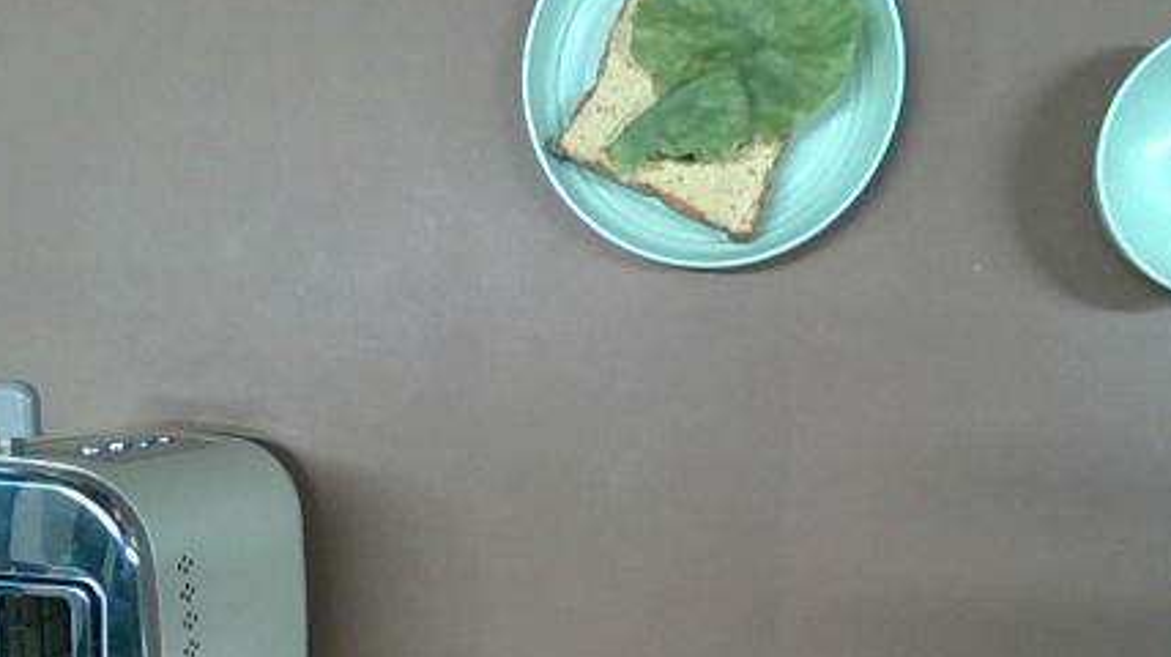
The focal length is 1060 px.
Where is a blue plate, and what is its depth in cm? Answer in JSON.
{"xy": [830, 162], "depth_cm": 56.3}
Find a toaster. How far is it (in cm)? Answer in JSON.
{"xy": [119, 573], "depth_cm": 45.2}
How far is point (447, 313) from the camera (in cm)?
60.3
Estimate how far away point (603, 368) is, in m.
0.59
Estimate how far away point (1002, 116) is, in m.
0.56
